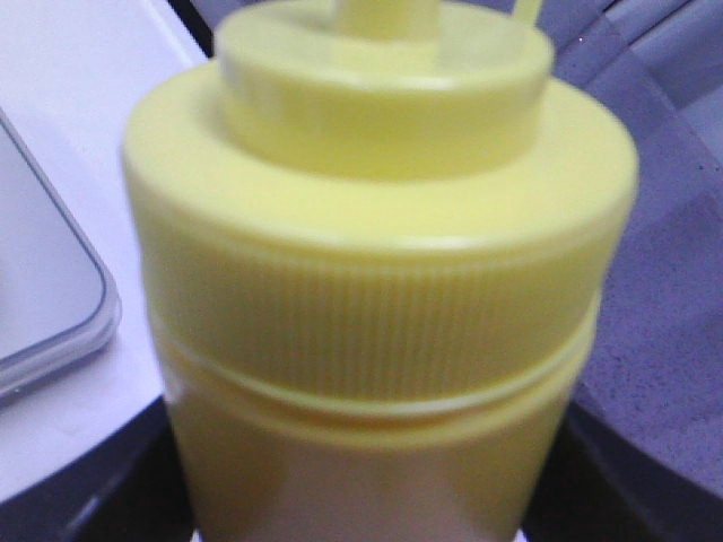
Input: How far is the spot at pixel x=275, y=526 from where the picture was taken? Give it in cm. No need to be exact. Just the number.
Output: 7
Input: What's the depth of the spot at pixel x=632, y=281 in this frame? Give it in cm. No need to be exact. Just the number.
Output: 39
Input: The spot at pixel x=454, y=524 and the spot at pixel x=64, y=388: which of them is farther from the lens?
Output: spot at pixel x=64, y=388
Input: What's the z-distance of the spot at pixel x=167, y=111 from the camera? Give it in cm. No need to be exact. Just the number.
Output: 7
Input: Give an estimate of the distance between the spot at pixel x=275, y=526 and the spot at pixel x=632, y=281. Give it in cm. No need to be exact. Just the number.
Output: 37
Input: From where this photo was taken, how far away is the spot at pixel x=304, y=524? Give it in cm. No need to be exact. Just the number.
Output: 7
